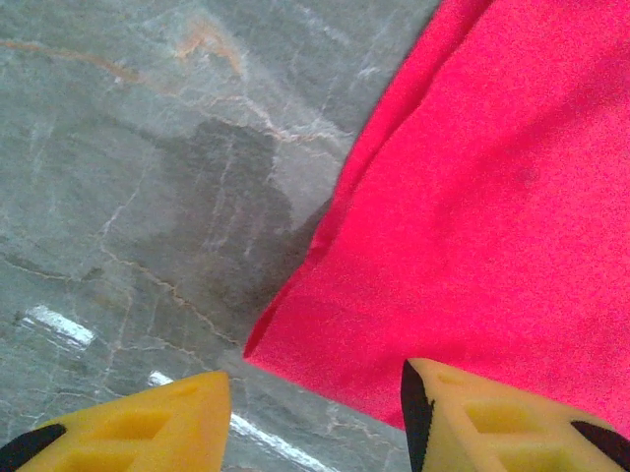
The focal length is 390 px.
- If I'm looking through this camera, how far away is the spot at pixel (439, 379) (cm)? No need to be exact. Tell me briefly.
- Measured from the camera, the spot at pixel (439, 379) is 8 cm away.
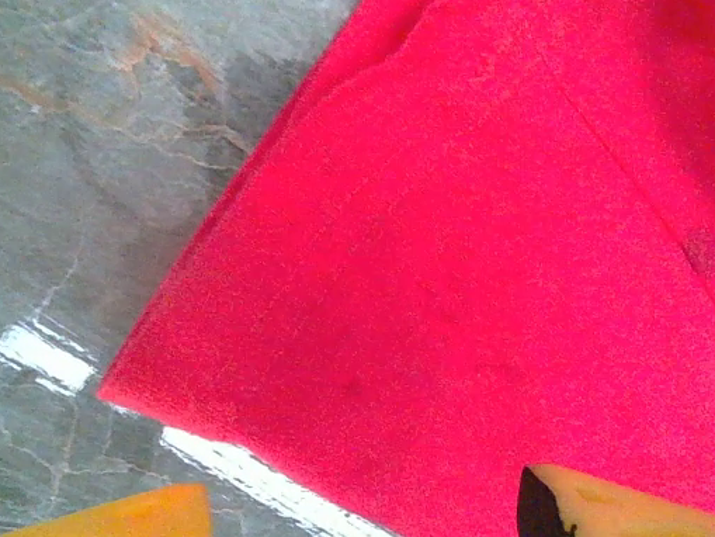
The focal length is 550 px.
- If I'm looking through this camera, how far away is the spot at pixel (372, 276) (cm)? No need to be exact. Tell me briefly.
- Measured from the camera, the spot at pixel (372, 276) is 12 cm away.
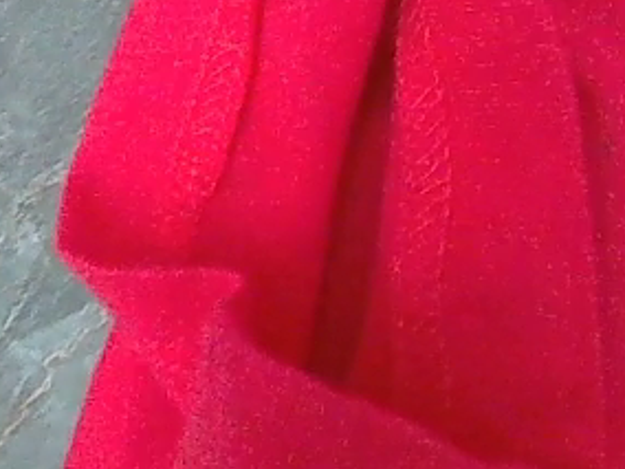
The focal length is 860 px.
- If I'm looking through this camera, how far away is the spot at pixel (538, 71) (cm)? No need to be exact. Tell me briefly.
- Measured from the camera, the spot at pixel (538, 71) is 11 cm away.
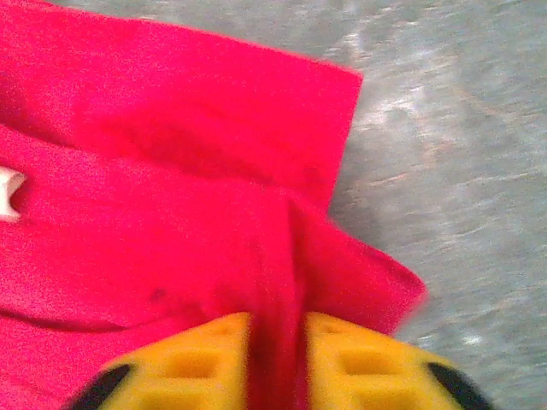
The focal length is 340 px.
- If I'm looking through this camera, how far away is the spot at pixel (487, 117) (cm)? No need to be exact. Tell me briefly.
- Measured from the camera, the spot at pixel (487, 117) is 13 cm away.
